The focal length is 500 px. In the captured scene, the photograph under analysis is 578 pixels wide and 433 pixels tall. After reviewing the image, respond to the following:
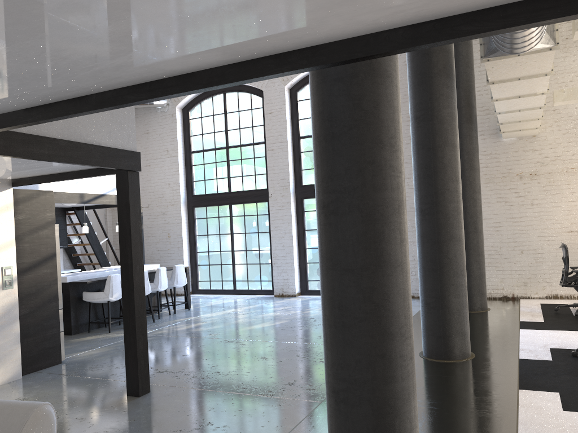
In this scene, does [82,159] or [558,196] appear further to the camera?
[558,196]

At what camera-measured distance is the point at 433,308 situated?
18.3 feet

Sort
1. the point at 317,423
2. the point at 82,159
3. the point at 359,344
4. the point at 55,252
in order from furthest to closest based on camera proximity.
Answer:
1. the point at 55,252
2. the point at 82,159
3. the point at 317,423
4. the point at 359,344

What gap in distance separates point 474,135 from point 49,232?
21.8ft

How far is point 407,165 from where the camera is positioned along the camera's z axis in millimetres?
10128

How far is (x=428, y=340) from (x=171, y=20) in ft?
15.9

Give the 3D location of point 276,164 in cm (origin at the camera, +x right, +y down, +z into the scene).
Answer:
(-28, -135, 1137)

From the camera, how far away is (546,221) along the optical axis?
9093 mm

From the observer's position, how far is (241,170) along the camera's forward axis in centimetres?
1213

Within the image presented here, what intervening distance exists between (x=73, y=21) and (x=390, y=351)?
84.1 inches

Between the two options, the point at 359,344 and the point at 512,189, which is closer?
the point at 359,344

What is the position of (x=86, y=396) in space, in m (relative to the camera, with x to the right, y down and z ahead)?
(-2.00, 1.70, 4.94)

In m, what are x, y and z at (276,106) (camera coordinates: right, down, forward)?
(-0.29, -2.67, 11.35)

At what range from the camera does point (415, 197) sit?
18.9 feet

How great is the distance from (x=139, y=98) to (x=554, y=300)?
28.9ft

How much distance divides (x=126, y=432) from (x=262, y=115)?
8970mm

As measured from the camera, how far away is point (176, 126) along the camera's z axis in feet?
41.1

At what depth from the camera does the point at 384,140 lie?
2.74 meters

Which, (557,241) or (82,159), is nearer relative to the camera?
(82,159)

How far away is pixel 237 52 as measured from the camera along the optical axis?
204 cm

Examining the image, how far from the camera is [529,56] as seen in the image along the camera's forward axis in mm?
4556

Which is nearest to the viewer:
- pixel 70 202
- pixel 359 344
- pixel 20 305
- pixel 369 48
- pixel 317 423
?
pixel 369 48

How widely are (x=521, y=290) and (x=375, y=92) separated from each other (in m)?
7.85
